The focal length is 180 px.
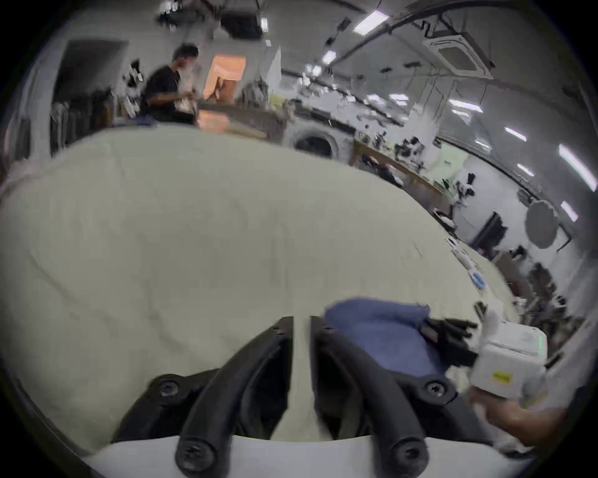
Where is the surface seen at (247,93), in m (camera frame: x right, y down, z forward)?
(-0.456, -1.281, 1.170)

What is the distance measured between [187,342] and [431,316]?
41.1cm

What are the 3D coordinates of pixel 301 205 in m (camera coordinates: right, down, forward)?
(0.006, -0.077, 0.393)

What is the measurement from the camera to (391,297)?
0.905ft

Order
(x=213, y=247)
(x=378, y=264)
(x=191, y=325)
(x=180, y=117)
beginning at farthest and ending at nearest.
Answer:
(x=180, y=117) → (x=378, y=264) → (x=213, y=247) → (x=191, y=325)

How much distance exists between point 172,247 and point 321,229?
0.261 meters

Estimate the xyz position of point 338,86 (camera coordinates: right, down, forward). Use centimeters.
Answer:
(165.0, -645.0, 551.6)

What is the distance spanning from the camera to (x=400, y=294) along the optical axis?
289 millimetres

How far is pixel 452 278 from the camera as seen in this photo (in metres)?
0.411

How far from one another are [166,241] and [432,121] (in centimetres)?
776.0

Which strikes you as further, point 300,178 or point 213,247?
point 300,178

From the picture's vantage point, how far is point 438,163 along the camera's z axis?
151.09 inches

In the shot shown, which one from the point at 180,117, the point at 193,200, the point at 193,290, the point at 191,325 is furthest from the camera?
the point at 180,117

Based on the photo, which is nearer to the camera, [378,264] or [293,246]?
[293,246]

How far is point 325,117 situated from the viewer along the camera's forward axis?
1211 mm

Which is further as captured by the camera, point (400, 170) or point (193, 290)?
point (400, 170)

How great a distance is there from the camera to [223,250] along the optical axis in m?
0.225

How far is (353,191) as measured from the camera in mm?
611

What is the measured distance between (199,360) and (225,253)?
0.137 metres

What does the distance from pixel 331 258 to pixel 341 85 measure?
27.986ft

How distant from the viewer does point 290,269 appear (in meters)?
0.246

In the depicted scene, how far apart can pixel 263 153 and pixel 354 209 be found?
1.321 ft

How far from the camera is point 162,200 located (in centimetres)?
24.2
